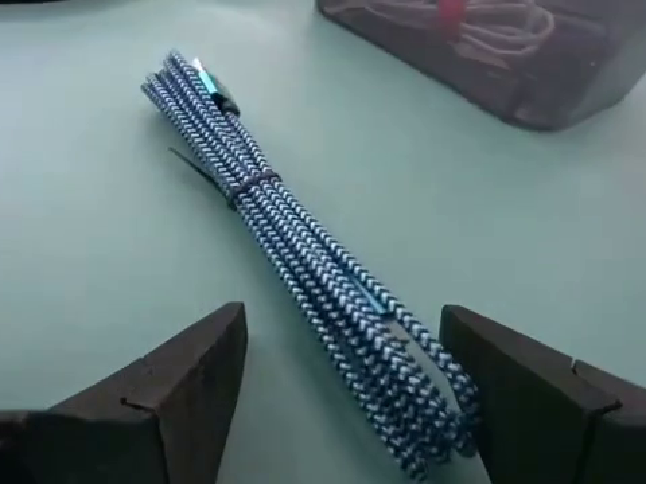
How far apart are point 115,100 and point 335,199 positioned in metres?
0.100

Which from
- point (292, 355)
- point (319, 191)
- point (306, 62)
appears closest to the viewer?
point (292, 355)

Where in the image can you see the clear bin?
(517,61)

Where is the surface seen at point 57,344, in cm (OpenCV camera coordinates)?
(-6.2, 2.4, 9.9)

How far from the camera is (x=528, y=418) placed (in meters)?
0.073

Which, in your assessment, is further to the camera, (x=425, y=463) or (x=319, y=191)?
(x=319, y=191)

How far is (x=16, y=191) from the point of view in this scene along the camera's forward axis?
12.8cm

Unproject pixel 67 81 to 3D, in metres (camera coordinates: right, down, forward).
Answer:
(-0.106, -0.067, 0.176)

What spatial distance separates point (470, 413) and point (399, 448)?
0.055ft

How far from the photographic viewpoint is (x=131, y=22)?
22.8 cm

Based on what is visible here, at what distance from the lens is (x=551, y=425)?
0.068 m

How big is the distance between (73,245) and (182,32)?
0.158 m

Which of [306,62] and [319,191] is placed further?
[306,62]

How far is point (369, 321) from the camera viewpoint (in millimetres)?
102

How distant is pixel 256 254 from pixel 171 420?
0.074 metres

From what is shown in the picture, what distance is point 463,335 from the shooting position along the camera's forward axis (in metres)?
0.095

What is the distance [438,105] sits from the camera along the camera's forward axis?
0.218 metres

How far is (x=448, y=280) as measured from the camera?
0.135m

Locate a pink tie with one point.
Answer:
[450, 20]
